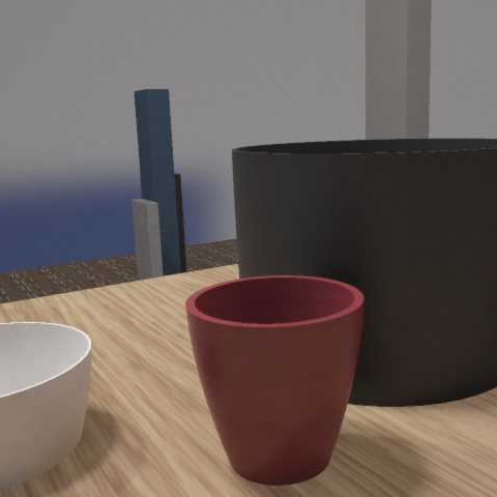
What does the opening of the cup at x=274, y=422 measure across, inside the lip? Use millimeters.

88

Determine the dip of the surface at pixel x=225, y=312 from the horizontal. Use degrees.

83

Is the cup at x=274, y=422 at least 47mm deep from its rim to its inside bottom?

yes

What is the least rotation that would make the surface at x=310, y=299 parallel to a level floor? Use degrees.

85

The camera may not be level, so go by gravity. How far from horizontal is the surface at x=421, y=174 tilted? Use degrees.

90

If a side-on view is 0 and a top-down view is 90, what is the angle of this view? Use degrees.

12

